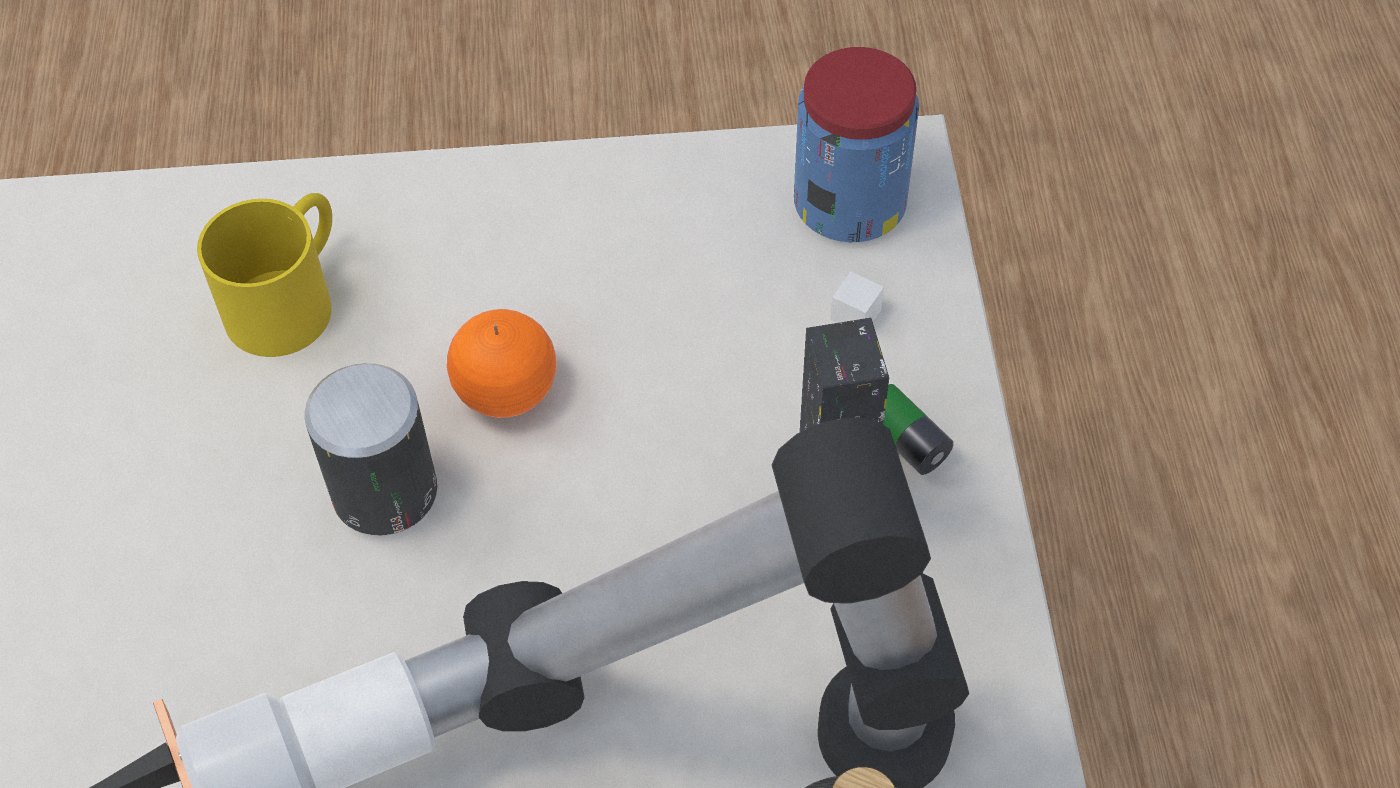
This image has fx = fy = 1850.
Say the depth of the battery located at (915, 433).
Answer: 1.29 m
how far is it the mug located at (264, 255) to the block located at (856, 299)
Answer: 0.44 m
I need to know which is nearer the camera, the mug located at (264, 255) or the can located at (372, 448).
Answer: The can
